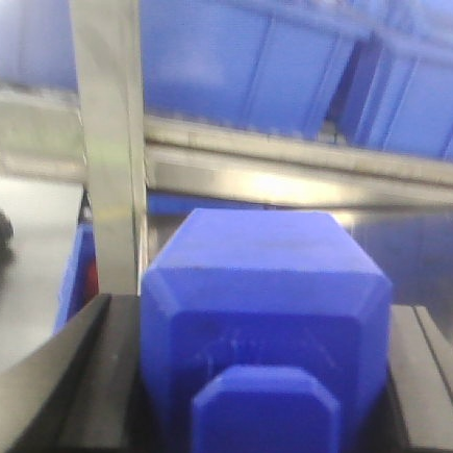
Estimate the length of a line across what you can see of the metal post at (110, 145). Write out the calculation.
Real size ≈ 6.3 cm
Edge pixels: (85, 148), (143, 142)
Size in pixels = √((143 - 85)² + (148 - 142)²) = 58 px
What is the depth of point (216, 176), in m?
0.629
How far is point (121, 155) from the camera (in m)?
0.576
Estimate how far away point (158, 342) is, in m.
0.080
